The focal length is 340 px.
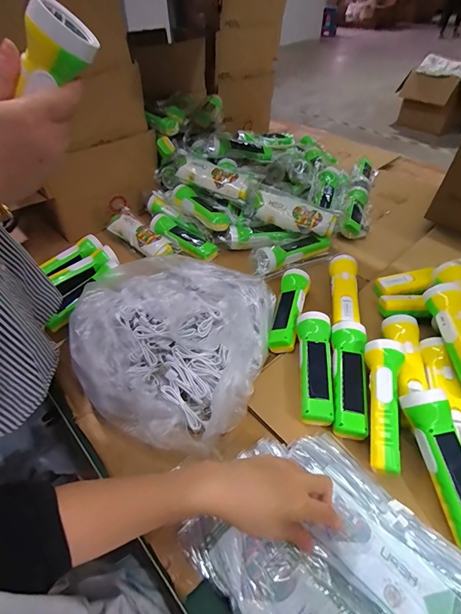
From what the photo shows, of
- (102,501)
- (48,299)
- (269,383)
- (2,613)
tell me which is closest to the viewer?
(2,613)

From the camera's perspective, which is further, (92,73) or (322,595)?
(92,73)

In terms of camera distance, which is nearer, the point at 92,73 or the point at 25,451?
the point at 25,451

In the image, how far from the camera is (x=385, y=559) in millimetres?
351

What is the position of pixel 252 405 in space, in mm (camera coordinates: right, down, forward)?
(31, 138, 476)

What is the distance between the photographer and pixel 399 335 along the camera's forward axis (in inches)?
20.19

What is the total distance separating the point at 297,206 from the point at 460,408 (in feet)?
1.562

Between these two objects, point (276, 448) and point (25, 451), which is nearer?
point (276, 448)

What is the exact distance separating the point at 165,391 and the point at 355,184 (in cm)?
77.1

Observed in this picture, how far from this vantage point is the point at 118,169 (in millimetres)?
912

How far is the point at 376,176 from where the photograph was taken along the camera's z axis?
105.1cm

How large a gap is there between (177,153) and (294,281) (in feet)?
1.571

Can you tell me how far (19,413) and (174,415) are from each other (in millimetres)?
191

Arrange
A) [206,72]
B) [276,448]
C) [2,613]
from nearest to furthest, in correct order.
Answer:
[2,613], [276,448], [206,72]

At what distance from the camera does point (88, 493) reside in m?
0.342

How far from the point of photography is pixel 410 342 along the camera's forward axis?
51.1cm

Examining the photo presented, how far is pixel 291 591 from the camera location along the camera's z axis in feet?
1.102

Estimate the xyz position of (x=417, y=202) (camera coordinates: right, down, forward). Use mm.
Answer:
(509, -284, 925)

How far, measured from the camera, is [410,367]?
48.5 centimetres

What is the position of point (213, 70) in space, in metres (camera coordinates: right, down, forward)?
(-0.055, -0.752, 1.079)

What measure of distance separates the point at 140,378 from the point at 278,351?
0.716 ft

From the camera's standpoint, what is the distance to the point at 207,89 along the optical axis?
1.084m

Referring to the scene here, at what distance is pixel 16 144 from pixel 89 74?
0.423m
